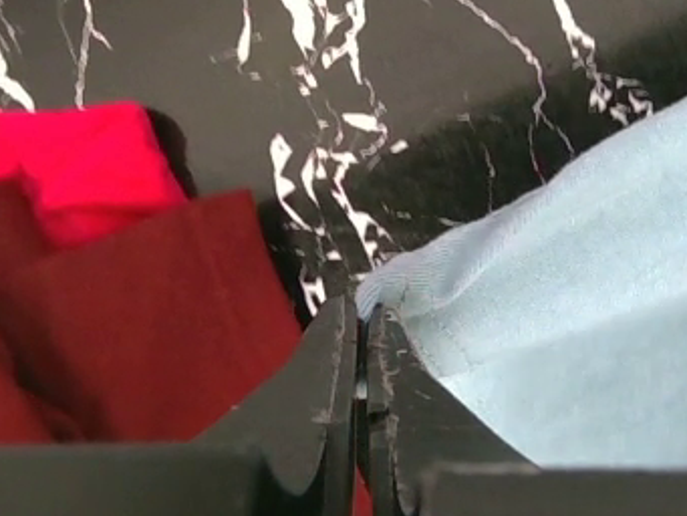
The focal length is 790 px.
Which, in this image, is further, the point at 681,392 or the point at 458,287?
the point at 681,392

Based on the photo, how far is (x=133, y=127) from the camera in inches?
11.53

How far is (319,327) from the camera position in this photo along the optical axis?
0.419ft

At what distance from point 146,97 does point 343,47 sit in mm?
80

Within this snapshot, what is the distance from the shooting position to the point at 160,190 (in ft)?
0.950

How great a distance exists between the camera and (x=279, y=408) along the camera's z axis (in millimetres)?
94

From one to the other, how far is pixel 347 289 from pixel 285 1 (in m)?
0.110

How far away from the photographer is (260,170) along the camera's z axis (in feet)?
0.970

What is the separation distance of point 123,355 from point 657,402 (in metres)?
0.165

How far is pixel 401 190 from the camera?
11.16 inches

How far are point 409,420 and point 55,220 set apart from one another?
0.781ft

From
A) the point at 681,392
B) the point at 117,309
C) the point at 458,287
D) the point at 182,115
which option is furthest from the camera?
the point at 182,115

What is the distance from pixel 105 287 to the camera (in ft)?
0.852

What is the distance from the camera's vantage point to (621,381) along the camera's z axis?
230mm

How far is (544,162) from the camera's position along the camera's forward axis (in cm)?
27.1

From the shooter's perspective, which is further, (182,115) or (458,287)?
(182,115)

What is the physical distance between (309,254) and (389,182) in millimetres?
40

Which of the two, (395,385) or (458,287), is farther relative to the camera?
(458,287)

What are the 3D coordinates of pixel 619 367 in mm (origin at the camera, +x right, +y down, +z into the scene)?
(81, 32, 229)

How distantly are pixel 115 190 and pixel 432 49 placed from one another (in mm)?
126

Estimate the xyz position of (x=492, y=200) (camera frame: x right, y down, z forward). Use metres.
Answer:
(0.053, -0.020, 0.276)

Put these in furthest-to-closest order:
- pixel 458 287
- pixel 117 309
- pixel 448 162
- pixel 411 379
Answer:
pixel 448 162 > pixel 117 309 > pixel 458 287 > pixel 411 379

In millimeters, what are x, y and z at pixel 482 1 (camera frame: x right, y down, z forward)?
(50, -92, 274)
